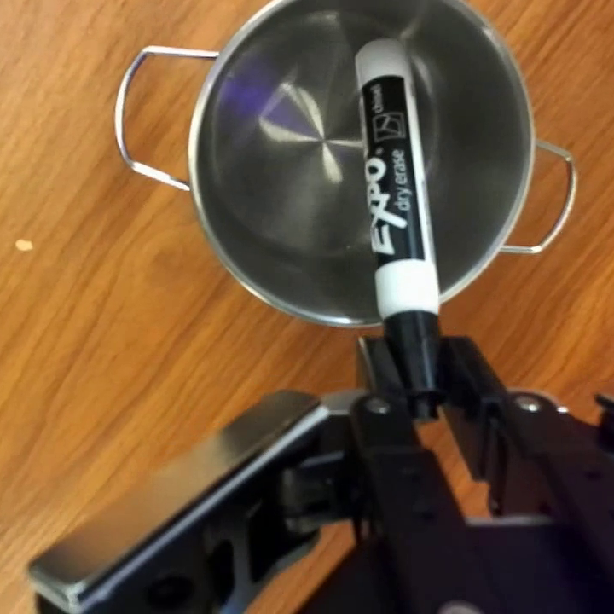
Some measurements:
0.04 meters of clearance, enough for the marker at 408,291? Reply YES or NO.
YES
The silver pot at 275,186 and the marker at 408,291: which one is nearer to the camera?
the marker
